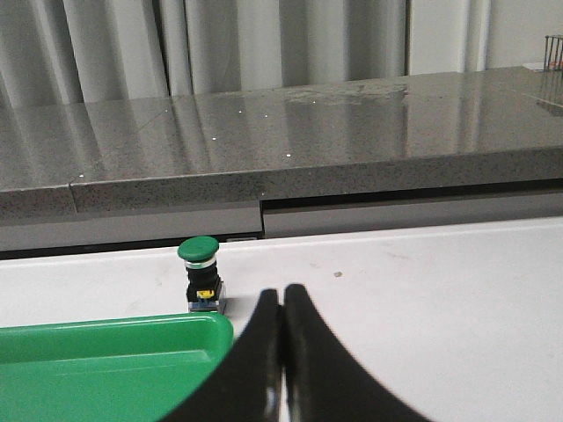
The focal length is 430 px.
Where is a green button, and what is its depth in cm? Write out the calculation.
Location: (196, 250)
Edge pixels: (178, 249), (217, 249)
Apparent span = 217 − 178 = 39 px
Real span ≈ 3.6 cm
Depth = focal length × real span ÷ apparent span = 430 × 3.6 ÷ 39 = 39.7 cm
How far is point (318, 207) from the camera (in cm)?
55.9
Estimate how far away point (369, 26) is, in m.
1.086
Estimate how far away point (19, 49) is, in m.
1.097
